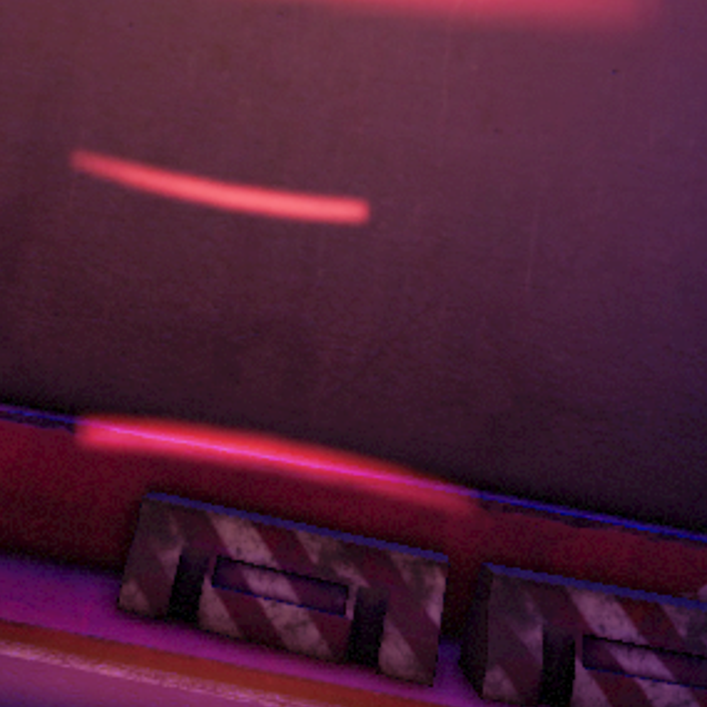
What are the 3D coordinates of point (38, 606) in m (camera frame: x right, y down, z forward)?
(-2.44, 1.93, 5.96)

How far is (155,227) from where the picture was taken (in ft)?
25.8

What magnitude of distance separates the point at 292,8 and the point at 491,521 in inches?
213

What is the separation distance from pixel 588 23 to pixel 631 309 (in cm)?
291

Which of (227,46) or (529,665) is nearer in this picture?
(529,665)

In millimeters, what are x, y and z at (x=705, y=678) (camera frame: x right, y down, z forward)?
(2530, 2368, 6475)

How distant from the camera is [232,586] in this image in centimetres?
629

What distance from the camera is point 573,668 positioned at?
20.6 ft

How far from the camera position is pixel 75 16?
7717mm

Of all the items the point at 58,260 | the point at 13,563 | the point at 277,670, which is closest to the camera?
the point at 277,670

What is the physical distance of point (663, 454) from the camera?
8170 millimetres

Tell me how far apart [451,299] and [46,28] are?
16.4 feet

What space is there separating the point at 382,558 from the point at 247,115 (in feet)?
14.8

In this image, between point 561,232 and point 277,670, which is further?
point 561,232

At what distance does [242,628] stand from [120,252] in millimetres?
3827

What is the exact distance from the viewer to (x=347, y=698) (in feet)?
19.1

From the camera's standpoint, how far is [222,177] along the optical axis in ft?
26.0

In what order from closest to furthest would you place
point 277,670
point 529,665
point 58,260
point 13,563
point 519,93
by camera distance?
1. point 277,670
2. point 529,665
3. point 13,563
4. point 58,260
5. point 519,93

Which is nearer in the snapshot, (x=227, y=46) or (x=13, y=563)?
(x=13, y=563)

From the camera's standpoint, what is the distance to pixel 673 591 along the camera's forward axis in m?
7.57

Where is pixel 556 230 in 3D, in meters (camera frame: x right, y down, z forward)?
(1.95, -1.25, 8.20)

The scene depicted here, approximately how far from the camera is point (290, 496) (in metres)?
7.42

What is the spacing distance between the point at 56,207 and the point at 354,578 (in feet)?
15.2
